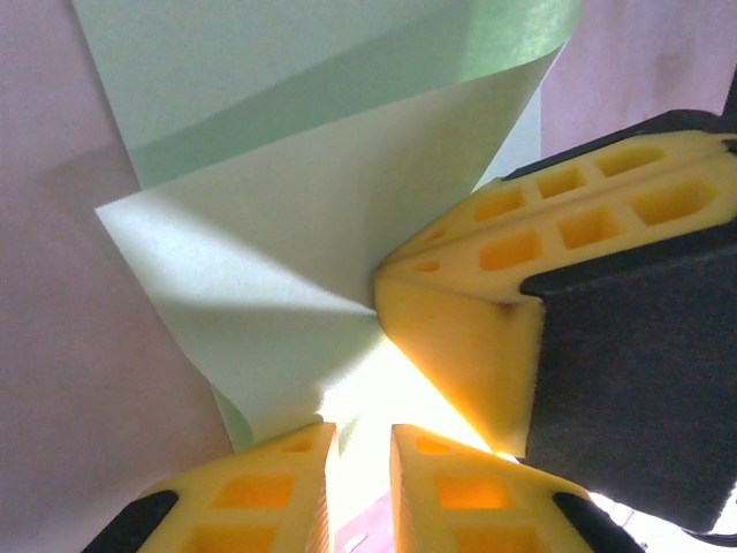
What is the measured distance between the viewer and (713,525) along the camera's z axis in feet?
0.242

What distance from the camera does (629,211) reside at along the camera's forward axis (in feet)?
0.219

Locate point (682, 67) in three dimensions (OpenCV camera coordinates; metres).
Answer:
(0.113, -0.075, 0.158)

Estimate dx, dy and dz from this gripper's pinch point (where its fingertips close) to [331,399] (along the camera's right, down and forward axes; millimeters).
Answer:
(-7, -9, 4)

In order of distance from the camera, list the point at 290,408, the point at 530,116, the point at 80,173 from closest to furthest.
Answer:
1. the point at 80,173
2. the point at 290,408
3. the point at 530,116

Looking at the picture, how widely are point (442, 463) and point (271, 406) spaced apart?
0.035 m

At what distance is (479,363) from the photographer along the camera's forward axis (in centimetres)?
7.1

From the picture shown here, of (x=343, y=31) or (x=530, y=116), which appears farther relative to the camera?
(x=530, y=116)

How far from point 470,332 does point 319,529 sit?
0.036m

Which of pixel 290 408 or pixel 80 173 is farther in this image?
pixel 290 408

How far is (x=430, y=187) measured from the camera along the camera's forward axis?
0.318 feet

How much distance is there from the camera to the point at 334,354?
0.094 m

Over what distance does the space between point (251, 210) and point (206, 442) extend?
0.044 meters

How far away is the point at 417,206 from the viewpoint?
3.80 inches

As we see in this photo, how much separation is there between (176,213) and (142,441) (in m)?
0.039

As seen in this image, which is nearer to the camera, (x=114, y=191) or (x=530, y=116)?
(x=114, y=191)

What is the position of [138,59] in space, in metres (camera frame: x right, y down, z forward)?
(-0.031, -0.031, 0.062)

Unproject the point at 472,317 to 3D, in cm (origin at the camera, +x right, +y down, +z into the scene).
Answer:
(1.7, 0.6, 6.8)

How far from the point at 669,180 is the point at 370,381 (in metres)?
0.068

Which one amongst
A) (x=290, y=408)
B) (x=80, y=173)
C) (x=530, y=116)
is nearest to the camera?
(x=80, y=173)

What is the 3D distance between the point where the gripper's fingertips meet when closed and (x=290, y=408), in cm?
1.7

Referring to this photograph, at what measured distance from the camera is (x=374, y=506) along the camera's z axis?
117 millimetres

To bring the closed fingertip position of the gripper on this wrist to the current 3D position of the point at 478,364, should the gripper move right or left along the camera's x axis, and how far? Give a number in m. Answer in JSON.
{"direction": "right", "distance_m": 0.018}

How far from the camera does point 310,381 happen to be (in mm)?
92

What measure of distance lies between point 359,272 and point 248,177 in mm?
30

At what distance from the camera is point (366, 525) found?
11.7cm

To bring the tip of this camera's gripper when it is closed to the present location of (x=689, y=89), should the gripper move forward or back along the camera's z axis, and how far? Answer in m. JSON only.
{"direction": "forward", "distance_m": 0.071}
